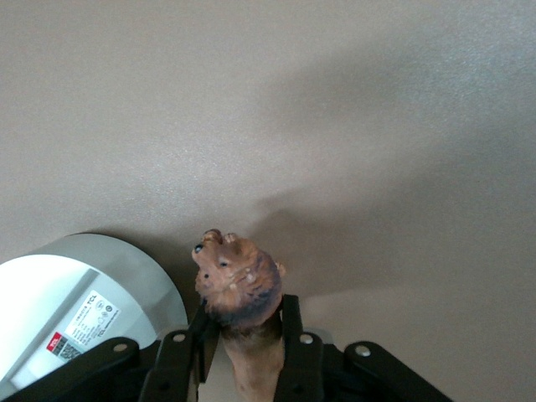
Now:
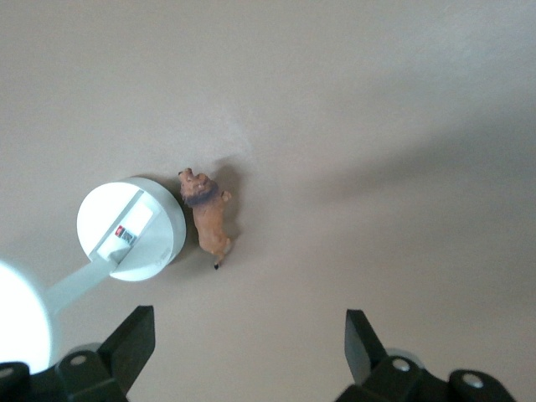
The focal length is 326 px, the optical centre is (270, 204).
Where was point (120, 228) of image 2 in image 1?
[56, 337]
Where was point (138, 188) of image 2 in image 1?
[88, 267]
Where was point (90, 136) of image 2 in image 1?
[3, 157]
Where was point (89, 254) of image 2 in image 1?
out of view
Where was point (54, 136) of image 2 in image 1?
out of view
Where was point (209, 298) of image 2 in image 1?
out of view
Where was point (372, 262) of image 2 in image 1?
out of view
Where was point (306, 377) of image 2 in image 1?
out of view
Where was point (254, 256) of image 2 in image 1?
hidden
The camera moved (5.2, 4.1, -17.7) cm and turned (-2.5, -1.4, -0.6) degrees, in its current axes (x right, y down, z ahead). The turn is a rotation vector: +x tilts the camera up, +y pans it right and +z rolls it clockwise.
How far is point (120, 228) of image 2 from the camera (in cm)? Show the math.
In image 1: (56, 337)
Lens distortion: small
With the camera's turn undone = (56, 337) rotated by (2.5, 1.4, 0.6) degrees = (69, 317)
Disparity in y = 317 − 228 = 89 px
Pixels from centre = 317 − 204 = 113 px
Depth = (focal length × move down − pixels from centre × move ahead) / disparity = (326 × 4.1 − 113 × (-17.7)) / 89 = (1336.6 − (-2000.1)) / 89 = 3336.7 / 89 = 37.5 cm
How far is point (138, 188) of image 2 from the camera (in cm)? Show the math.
In image 1: (88, 267)
Lens distortion: small
With the camera's turn undone = (88, 267) rotated by (2.5, 1.4, 0.6) degrees = (99, 250)
Disparity in y = 250 − 188 = 62 px
Pixels from centre = 250 − 204 = 46 px
Depth = (focal length × move down − pixels from centre × move ahead) / disparity = (326 × 4.1 − 46 × (-17.7)) / 62 = (1336.6 − (-814.2)) / 62 = 2150.8 / 62 = 34.7 cm
